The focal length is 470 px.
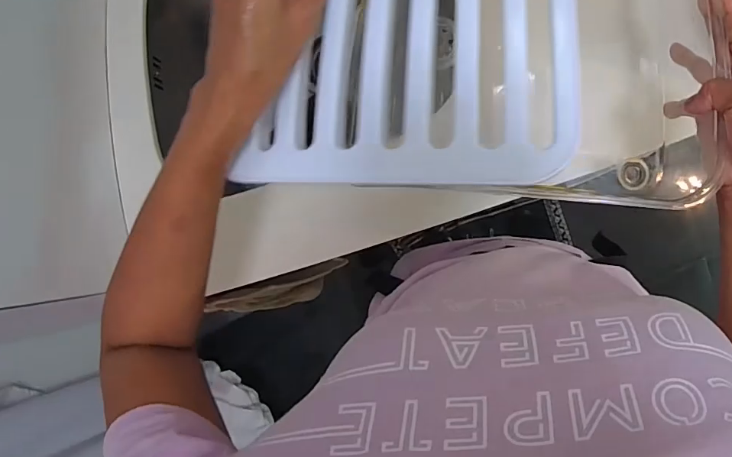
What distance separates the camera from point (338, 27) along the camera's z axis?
274 mm

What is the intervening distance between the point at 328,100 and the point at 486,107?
0.312ft

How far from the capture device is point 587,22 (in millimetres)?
403

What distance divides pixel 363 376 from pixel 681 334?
0.16 metres

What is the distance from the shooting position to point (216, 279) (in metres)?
0.51

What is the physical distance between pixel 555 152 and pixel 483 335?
0.341ft

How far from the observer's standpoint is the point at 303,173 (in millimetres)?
280

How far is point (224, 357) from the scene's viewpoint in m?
1.45

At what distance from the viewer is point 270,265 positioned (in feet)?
1.62

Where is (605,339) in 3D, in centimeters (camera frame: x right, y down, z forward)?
(11.4, 5.9, 20.6)

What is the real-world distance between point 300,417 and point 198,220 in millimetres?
134

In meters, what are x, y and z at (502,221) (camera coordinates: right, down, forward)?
(0.371, -0.016, 1.245)

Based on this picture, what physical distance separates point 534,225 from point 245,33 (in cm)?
113.6

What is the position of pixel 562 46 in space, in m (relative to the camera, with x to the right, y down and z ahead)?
(0.106, -0.100, 0.228)

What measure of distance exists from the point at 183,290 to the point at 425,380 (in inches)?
6.70

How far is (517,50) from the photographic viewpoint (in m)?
0.24

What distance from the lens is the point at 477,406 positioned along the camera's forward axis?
19.5cm

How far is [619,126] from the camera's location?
40.4cm
